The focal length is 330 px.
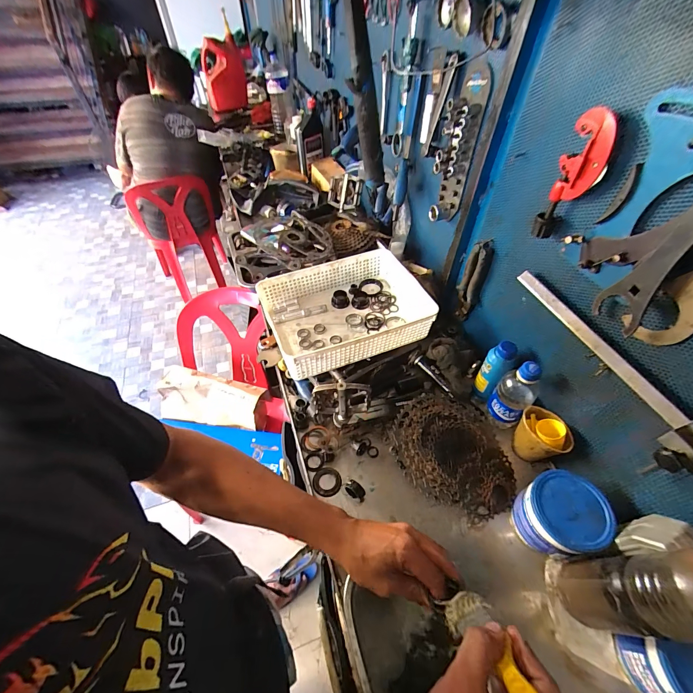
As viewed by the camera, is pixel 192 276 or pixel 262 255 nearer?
pixel 262 255

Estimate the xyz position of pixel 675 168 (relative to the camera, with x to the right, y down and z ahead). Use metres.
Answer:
(0.322, -0.174, 0.322)

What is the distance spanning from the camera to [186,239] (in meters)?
1.795

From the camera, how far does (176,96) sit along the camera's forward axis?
153.3cm

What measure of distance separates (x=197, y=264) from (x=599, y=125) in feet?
7.796

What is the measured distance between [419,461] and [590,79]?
1.885 ft

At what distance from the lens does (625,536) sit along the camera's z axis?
0.420 m

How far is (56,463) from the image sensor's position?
0.691 feet

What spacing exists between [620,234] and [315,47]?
48.43 inches

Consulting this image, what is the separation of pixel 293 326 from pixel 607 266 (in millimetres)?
566

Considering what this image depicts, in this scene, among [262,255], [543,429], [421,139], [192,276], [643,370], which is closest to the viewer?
[643,370]

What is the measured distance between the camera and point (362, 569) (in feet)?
1.208

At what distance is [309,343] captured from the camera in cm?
71.7

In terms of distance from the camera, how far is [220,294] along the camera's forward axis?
3.339 feet

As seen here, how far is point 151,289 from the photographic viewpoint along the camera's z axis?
2172 millimetres

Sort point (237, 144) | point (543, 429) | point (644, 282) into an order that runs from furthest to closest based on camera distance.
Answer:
point (237, 144) → point (543, 429) → point (644, 282)

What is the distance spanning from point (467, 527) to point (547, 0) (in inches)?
28.45

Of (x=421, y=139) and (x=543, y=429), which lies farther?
(x=421, y=139)

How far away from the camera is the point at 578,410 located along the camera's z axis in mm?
515

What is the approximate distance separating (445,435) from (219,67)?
2200mm

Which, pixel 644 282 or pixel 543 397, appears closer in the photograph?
pixel 644 282

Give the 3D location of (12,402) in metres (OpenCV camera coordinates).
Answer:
(-0.204, 0.034, 0.201)

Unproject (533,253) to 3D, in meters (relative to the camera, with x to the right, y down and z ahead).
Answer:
(0.301, -0.150, 0.531)
